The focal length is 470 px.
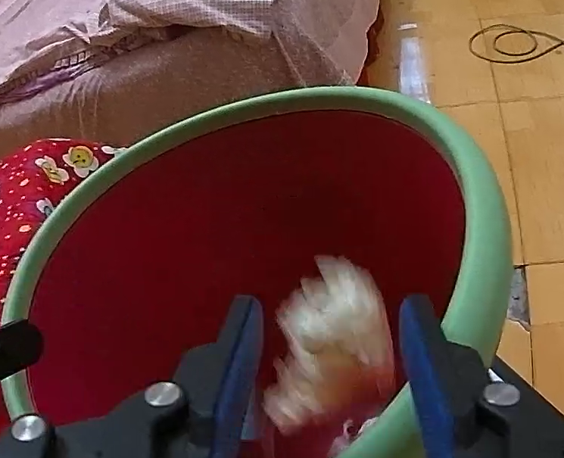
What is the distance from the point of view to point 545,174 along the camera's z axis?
2.800ft

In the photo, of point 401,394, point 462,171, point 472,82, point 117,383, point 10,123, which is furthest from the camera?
point 472,82

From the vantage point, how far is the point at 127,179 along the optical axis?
280mm

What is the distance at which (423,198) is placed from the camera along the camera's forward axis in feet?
0.747

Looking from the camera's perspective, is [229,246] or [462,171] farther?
[229,246]

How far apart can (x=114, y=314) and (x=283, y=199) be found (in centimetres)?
13.3

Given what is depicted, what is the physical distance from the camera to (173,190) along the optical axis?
0.296m

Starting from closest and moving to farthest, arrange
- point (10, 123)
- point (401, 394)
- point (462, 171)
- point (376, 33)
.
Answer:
point (401, 394), point (462, 171), point (10, 123), point (376, 33)

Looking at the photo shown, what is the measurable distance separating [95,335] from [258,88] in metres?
0.588

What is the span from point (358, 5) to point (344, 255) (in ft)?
3.344

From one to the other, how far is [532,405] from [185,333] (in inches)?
11.01

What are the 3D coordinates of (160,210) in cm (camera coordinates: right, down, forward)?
(-7.9, -1.1, 29.6)

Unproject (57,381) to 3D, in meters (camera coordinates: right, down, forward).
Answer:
(-0.117, 0.081, 0.213)

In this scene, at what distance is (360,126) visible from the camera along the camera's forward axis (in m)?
0.242

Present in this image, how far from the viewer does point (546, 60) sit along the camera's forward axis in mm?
1094

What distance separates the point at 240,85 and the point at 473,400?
2.451 feet

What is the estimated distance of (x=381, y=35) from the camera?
1476mm

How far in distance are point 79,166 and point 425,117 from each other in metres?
0.368

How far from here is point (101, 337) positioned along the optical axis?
265mm

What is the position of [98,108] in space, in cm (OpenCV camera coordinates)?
(-37.6, -23.4, 86.6)

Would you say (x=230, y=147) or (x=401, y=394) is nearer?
(x=401, y=394)

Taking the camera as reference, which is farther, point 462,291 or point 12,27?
point 12,27

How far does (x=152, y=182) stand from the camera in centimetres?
28.8
